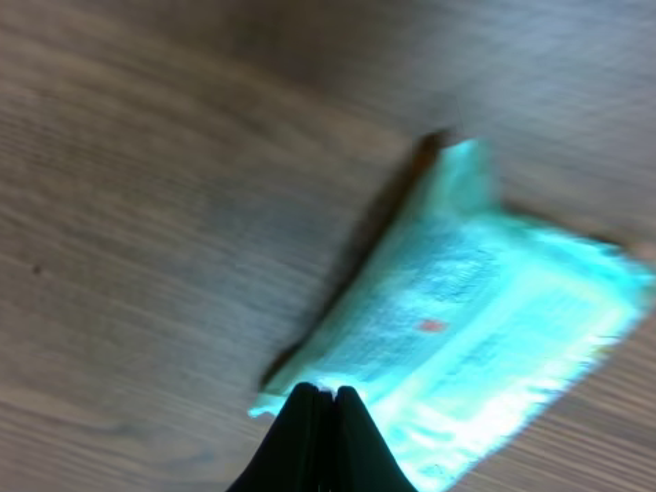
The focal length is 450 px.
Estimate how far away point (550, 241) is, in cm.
11.3
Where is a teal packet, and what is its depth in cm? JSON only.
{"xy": [491, 302], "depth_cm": 12.0}
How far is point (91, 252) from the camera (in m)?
0.163
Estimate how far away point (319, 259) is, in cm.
15.4
